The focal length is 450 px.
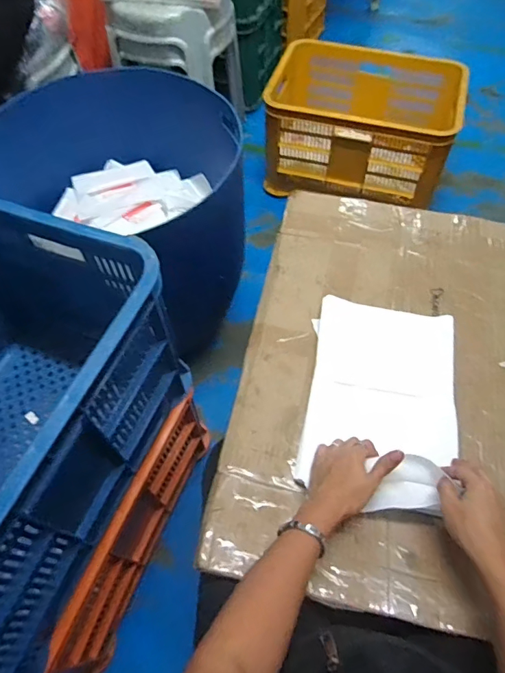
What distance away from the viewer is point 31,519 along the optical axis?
0.441 metres

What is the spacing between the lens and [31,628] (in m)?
0.511

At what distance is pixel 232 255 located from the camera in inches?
36.64

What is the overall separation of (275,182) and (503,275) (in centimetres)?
79.6

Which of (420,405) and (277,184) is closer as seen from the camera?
(420,405)

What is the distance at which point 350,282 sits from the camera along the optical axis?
2.540 ft

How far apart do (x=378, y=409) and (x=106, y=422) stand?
0.372m

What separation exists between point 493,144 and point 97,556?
1.698 meters

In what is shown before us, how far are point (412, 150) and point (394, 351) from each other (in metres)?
0.717

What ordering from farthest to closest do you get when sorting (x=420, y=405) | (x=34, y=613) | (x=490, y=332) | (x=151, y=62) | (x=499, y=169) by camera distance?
1. (x=499, y=169)
2. (x=151, y=62)
3. (x=490, y=332)
4. (x=420, y=405)
5. (x=34, y=613)

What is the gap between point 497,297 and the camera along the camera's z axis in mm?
753

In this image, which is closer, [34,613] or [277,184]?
[34,613]

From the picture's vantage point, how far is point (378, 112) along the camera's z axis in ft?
4.643

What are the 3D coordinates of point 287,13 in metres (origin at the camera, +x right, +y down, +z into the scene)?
(0.124, -1.137, 1.578)

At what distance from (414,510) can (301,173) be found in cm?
102.1

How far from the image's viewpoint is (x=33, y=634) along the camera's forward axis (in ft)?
1.703

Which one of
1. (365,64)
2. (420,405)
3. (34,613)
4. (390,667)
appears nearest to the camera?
(390,667)

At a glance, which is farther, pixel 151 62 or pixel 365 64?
pixel 365 64

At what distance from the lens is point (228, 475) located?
592 millimetres

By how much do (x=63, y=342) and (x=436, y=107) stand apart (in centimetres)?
122.6

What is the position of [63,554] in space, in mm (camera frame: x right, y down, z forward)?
(-220, 255, 523)

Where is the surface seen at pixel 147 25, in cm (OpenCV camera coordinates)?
(-25.6, -75.7, 109.0)

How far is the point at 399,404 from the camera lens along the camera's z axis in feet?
2.122
